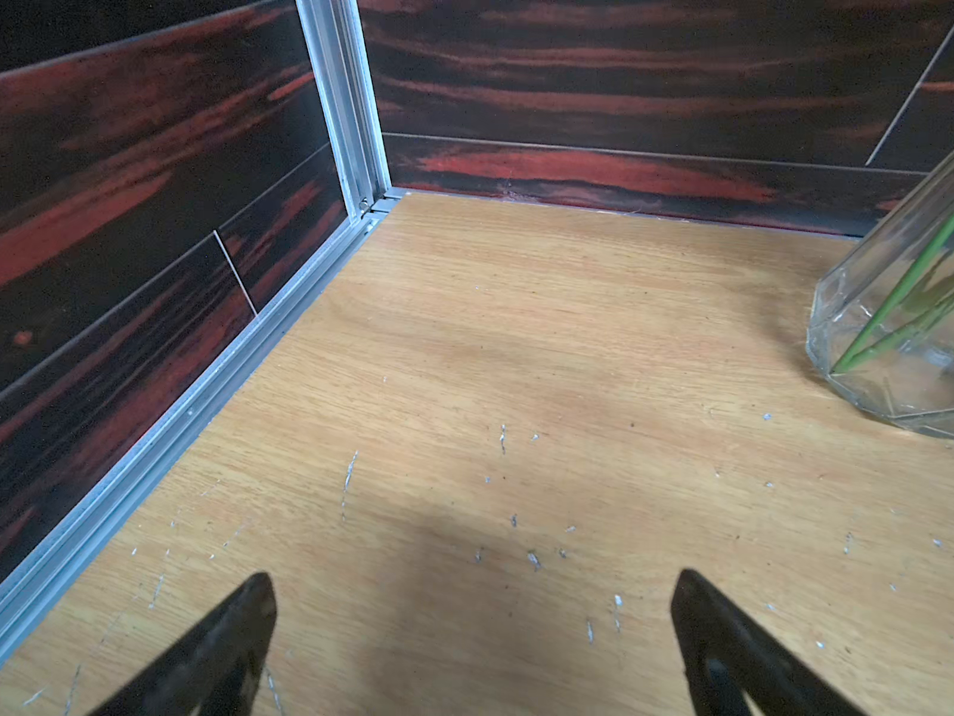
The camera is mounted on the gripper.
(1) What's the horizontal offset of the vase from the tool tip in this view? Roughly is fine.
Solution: 219 millimeters right
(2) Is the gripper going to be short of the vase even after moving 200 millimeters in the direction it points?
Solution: no
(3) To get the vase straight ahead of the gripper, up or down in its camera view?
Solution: up
